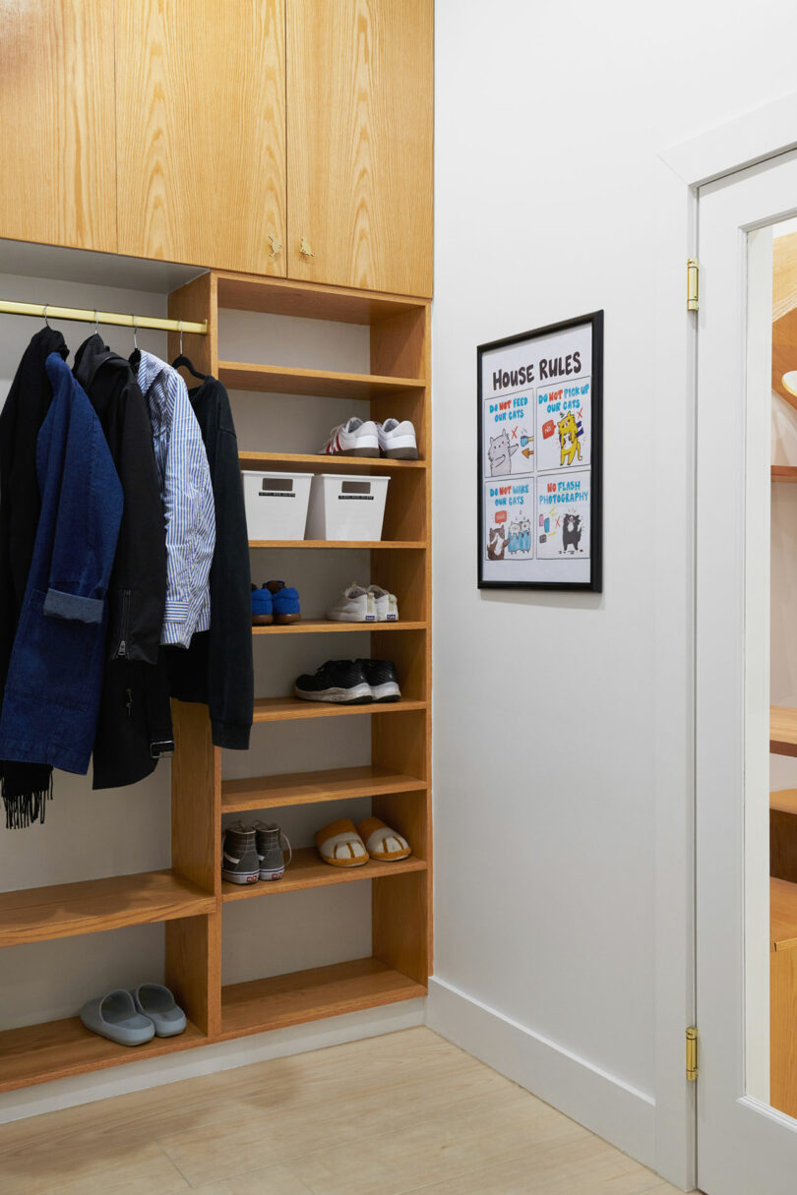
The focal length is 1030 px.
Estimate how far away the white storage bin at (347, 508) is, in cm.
276.4
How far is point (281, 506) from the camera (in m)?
2.656
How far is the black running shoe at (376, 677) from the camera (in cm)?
284.6
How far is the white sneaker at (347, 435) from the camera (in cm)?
276.8
